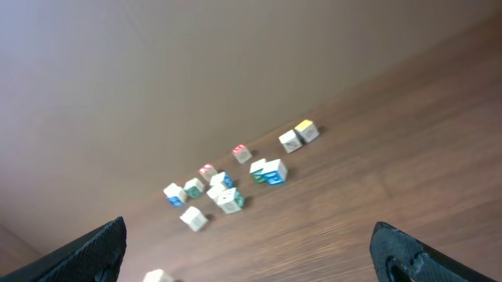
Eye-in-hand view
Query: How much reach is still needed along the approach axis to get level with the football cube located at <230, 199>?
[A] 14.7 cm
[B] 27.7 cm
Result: B
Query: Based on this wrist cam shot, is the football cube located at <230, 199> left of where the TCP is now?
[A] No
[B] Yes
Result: B
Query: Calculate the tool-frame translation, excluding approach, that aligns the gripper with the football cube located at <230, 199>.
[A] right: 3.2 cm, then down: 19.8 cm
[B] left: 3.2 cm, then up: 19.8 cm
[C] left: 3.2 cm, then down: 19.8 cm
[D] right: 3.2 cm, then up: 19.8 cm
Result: C
